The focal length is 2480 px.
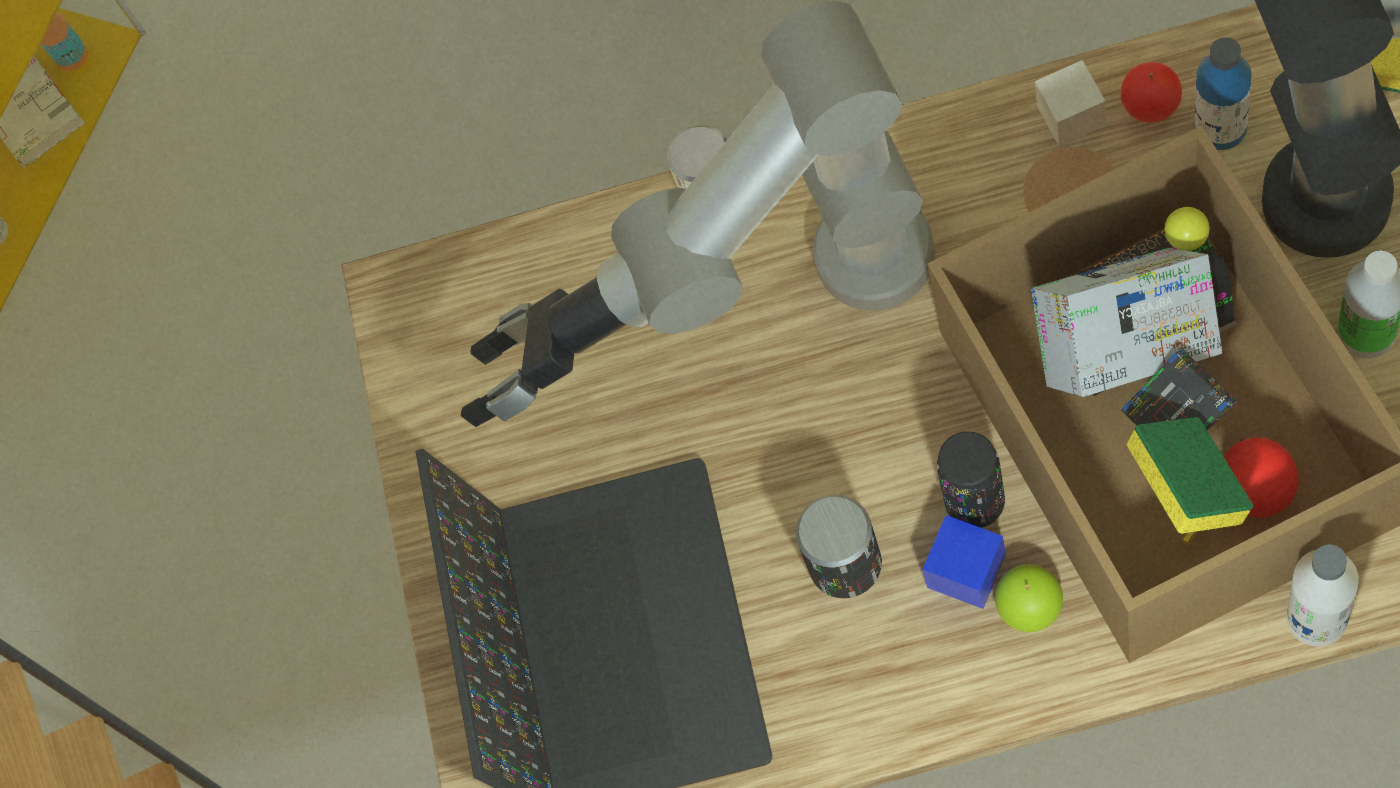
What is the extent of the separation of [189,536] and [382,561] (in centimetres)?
29.9

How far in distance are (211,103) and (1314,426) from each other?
6.727 ft

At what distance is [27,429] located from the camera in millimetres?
3741

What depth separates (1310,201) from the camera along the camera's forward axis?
8.168 ft

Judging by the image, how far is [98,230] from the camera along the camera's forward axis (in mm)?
3851

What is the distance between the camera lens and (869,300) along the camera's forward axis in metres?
2.567

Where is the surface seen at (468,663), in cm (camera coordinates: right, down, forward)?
(-21.6, 25.1, 231.7)

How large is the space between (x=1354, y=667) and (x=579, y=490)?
4.108 feet

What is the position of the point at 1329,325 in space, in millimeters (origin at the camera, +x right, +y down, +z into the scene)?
(590, -64, 2327)

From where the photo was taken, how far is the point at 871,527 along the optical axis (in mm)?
2394

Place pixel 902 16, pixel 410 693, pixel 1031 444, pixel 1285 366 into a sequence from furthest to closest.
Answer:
pixel 902 16, pixel 410 693, pixel 1285 366, pixel 1031 444

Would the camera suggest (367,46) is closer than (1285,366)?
No

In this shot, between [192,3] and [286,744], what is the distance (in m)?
1.244

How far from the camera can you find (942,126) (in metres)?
2.662

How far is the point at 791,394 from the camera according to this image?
257.5 centimetres

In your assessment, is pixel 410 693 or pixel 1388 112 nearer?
pixel 1388 112

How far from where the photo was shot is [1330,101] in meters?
2.271
